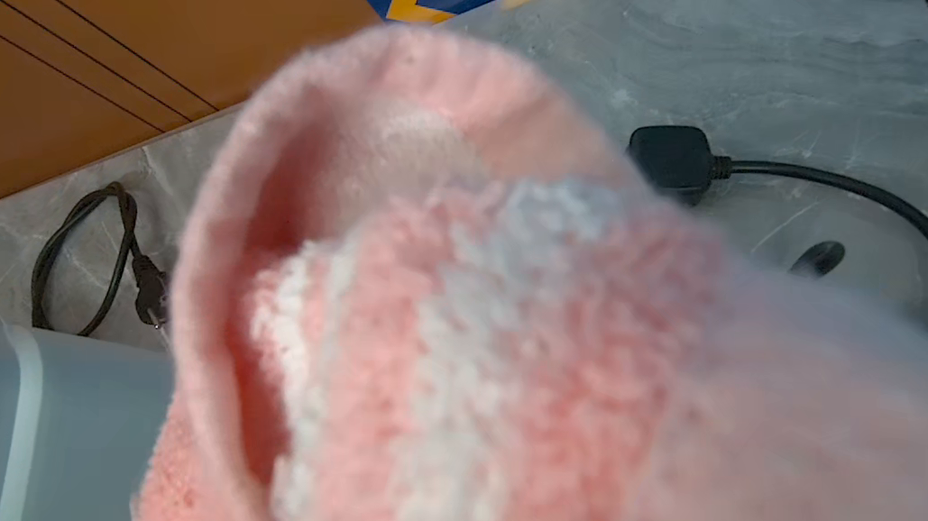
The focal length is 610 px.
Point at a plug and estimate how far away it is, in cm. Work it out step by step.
Location: (669, 151)
Edge pixels: (647, 126), (706, 189)
Apparent span = sqrt((706 - 647)^2 + (189 - 126)^2) = 86 px
Actual span ≈ 4.6 cm
Distance from the camera = focal length * actual span / apparent span = 610 * 4.6 / 86 = 32.6 cm
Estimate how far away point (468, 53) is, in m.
0.082
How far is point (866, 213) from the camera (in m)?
0.320
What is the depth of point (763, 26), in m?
0.376
